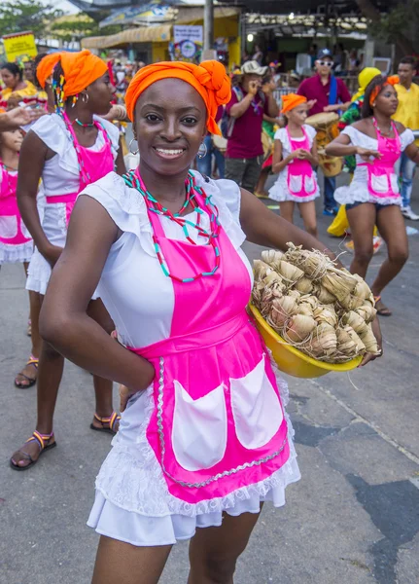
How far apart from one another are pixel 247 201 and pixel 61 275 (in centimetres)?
80

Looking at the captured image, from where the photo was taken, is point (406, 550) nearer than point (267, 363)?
No

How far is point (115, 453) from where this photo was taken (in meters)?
1.79

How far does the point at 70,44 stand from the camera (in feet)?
151

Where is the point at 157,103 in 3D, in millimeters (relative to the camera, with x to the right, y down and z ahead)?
(-151, -542, 1769)

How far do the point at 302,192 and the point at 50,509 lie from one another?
495 cm

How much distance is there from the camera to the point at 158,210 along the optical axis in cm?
181

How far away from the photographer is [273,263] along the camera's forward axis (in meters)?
2.07

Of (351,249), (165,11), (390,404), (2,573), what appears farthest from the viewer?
(165,11)

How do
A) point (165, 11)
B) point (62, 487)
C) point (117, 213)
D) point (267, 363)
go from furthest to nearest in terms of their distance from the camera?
point (165, 11) → point (62, 487) → point (267, 363) → point (117, 213)

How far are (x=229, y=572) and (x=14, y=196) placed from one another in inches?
137

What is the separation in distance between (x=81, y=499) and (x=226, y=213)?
1827mm

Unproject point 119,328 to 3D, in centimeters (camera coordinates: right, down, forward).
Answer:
(-27, 11, 183)

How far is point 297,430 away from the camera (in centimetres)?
380

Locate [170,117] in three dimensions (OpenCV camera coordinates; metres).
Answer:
(-0.11, -0.51, 1.78)

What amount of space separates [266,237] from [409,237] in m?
6.74

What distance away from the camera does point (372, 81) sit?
535 centimetres

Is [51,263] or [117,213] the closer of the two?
[117,213]

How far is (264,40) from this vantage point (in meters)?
23.7

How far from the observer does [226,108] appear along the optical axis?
9180mm

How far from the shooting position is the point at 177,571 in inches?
104

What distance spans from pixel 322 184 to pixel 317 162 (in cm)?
537

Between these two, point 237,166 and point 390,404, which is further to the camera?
point 237,166
